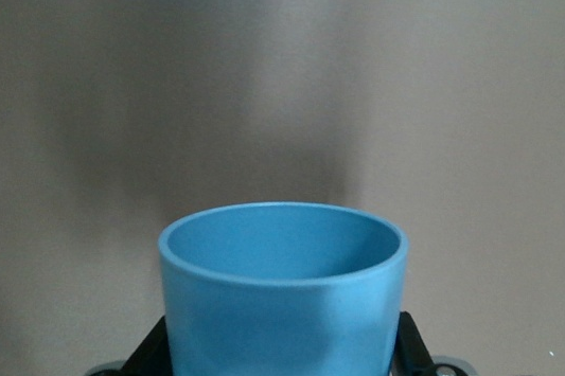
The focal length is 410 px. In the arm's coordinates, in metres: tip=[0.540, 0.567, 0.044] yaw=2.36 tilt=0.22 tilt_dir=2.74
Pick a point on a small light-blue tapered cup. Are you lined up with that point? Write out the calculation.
Small light-blue tapered cup: at (282, 290)
Where the gripper would land: (287, 333)
Error right in the picture ≈ -0.009 m
Error up in the picture ≈ 0.032 m
Picture right, in the arm's axes = (cos(yaw), sin(yaw)) = (cos(2.36), sin(2.36)) = (-0.710, 0.704)
Picture up, in the arm's axes = (-sin(yaw), cos(yaw)) = (-0.704, -0.710)
Move = error right × picture right + error up × picture up = -0.009 × (-0.710, 0.704) + 0.032 × (-0.704, -0.710) = (-0.016, -0.029) m
New position = tip + move = (0.540, 0.567) + (-0.016, -0.029) = (0.524, 0.538) m
Length of the move = √((-0.016)² + (-0.029)²) = 0.033 m
Lined up (within 0.02 m)? 0.033 ≥ 0.02, so no
